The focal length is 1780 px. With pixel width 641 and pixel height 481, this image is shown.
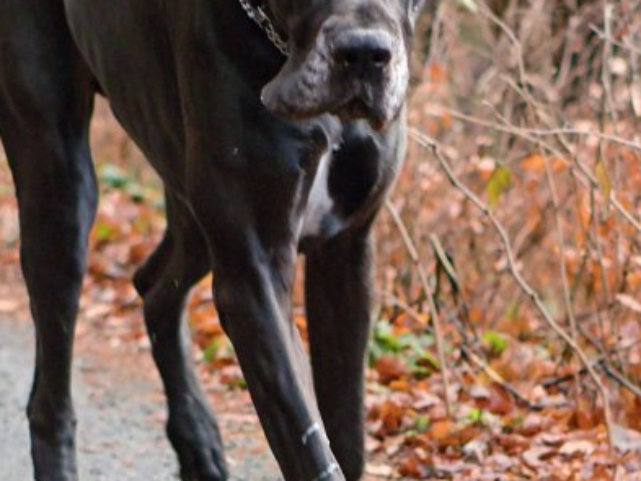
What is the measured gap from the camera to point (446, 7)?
8003 mm

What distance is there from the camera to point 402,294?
734 cm

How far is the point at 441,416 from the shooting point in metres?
6.48

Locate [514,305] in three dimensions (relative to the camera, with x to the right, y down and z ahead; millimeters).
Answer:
(784, 264, 7163)

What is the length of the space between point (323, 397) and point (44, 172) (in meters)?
1.18

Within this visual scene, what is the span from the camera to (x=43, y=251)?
17.4 feet

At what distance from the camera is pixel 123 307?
27.9 ft

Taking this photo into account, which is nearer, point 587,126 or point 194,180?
point 194,180

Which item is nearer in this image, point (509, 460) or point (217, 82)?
point (217, 82)

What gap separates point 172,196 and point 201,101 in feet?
3.74

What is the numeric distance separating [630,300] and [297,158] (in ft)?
7.42

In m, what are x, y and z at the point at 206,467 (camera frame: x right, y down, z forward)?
(-0.35, 0.69, 5.48)

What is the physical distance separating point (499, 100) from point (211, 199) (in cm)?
312

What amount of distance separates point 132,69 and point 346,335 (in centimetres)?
89

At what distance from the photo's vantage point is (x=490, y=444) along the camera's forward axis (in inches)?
242

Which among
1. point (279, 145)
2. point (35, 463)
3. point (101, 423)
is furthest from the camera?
point (101, 423)

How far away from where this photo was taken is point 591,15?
874 cm

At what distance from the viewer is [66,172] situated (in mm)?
5280

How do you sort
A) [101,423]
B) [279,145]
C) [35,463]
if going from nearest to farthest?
[279,145]
[35,463]
[101,423]

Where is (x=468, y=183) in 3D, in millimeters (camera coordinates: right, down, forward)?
(607, -235, 7271)

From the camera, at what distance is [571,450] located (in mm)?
5880

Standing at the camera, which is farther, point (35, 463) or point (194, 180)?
point (35, 463)

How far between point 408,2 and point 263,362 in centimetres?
93
